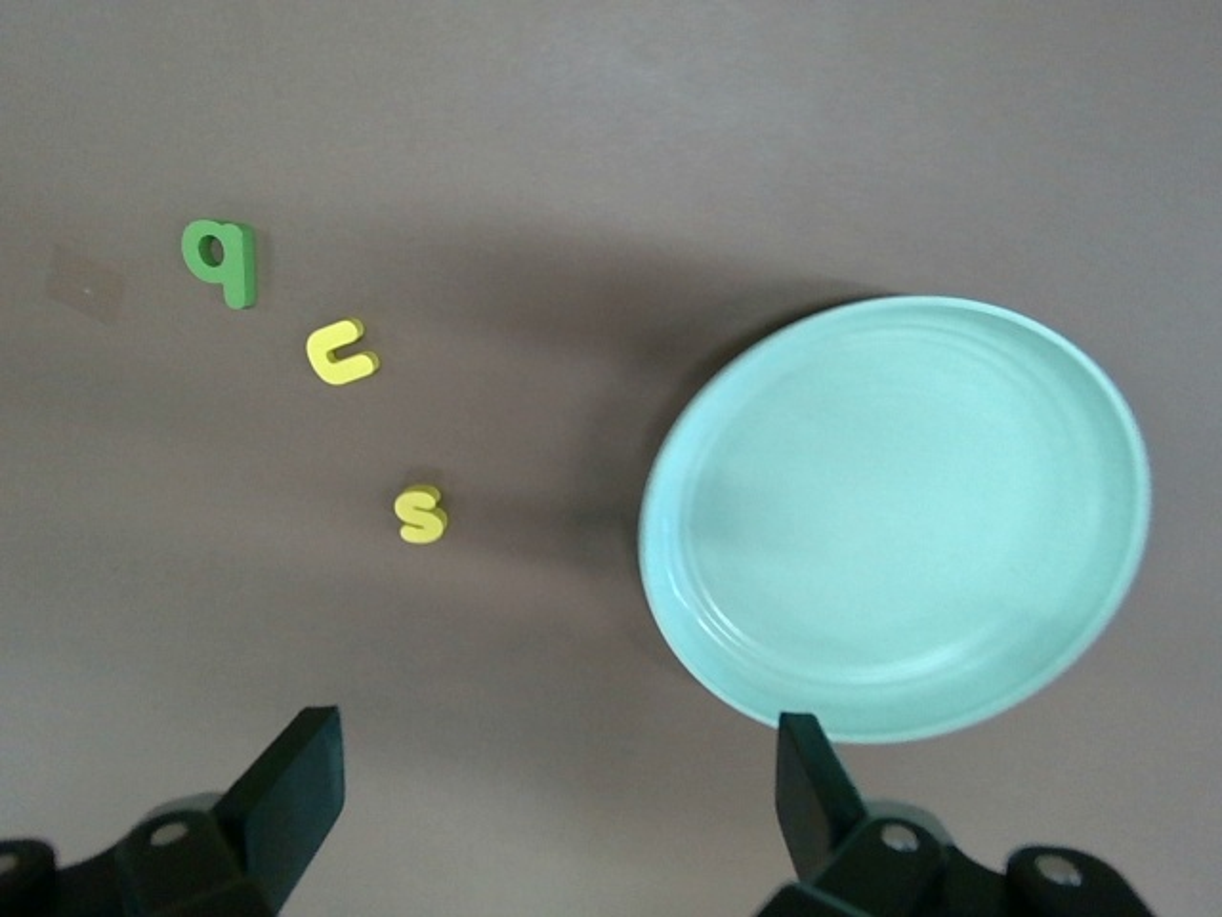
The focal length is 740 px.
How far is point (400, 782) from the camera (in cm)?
38.4
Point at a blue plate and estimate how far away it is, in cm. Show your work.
Position in the image: (898, 507)
Endpoints: (642, 518), (1148, 518)
Size in the image = 1148 − 642 = 506 px
Physical size ≈ 19.7 cm
Distance = focal length × physical size ÷ size in the image = 740 × 19.7 ÷ 506 = 28.8 cm
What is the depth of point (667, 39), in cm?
25.7
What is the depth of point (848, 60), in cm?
25.6
